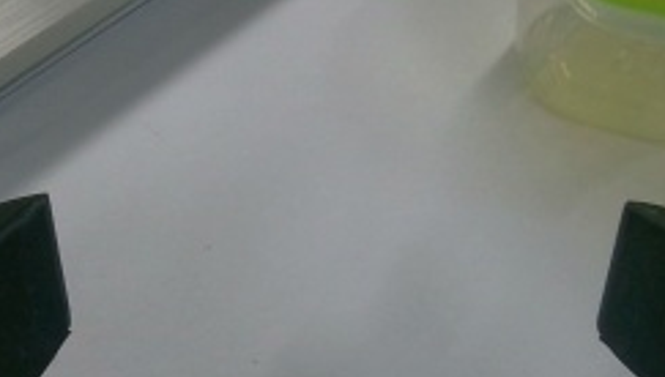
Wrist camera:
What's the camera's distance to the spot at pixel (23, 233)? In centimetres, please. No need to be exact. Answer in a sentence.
The camera is separated from the spot at pixel (23, 233) by 8 centimetres.
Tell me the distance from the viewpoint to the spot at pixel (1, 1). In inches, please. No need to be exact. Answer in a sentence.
Looking through the camera, the spot at pixel (1, 1) is about 8 inches away.
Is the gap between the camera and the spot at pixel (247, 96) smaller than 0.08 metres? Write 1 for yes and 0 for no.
0
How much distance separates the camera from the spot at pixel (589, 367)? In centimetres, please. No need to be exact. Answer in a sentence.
The camera sees the spot at pixel (589, 367) at a depth of 15 centimetres.
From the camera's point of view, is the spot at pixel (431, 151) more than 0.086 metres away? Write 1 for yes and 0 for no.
1
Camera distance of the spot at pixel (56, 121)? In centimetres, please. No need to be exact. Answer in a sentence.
The range from the camera to the spot at pixel (56, 121) is 20 centimetres.
